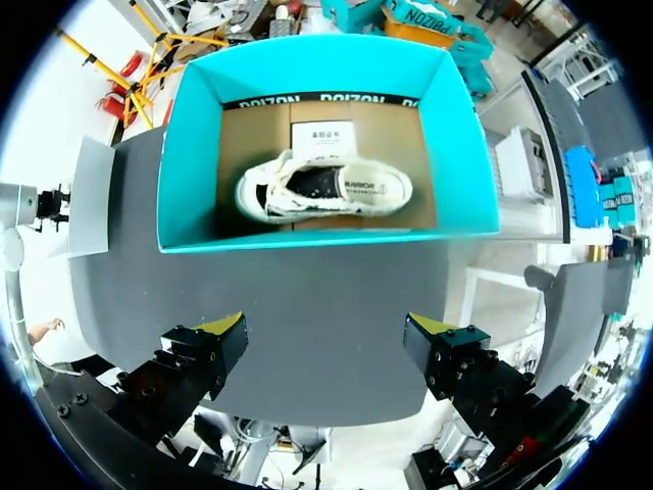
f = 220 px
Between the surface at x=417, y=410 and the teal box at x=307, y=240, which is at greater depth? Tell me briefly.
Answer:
That's the surface at x=417, y=410.
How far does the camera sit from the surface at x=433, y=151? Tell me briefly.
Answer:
Roughly 325 millimeters from the viewpoint.
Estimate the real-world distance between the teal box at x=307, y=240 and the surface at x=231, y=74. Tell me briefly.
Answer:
They're about 306 millimeters apart.
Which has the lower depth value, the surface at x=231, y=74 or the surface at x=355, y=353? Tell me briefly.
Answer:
Looks like the surface at x=231, y=74.
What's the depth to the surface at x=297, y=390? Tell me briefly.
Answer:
Estimated at 350 millimeters.
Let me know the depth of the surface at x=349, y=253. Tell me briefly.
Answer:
Approximately 348 millimeters.
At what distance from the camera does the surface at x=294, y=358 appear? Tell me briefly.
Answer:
Estimated at 349 millimeters.
